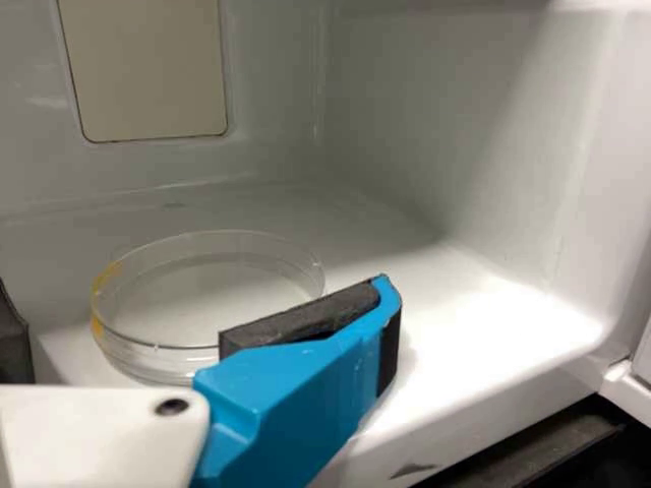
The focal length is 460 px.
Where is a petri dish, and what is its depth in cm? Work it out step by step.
Pixel: (164, 300)
Endpoints: (105, 354), (279, 236)
Apparent span = √((279 − 105)² + (354 − 236)²) = 210 px
Real span ≈ 10.0 cm
Depth = focal length × real span ÷ apparent span = 460 × 10.0 ÷ 210 = 21.9 cm
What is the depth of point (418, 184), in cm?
26.9
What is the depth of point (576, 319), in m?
0.191
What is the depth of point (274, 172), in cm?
36.0
